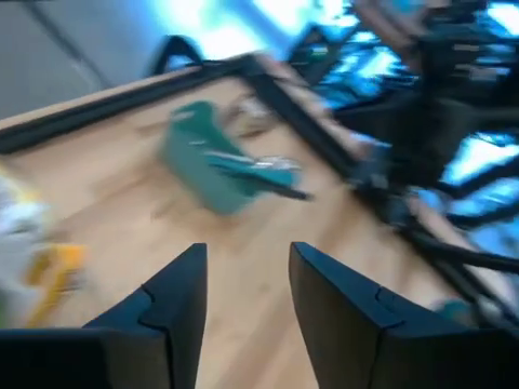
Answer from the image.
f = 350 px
Q1. If I wanted my jaws lined up with the teal plastic utensil tray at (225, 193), how far would I slide sideways?
A1. 0.7 cm to the left.

Q2. Say the depth of the teal plastic utensil tray.
A2. 42.8 cm.

